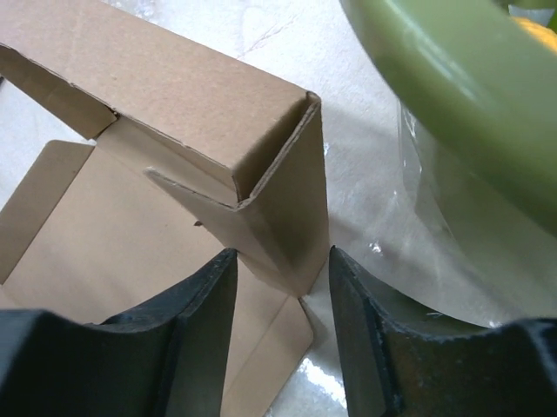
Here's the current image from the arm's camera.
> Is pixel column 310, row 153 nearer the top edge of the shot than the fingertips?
Yes.
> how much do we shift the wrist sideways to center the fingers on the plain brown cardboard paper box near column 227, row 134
It comes to 0.013 m left.
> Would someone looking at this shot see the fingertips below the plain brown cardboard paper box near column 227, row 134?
Yes.
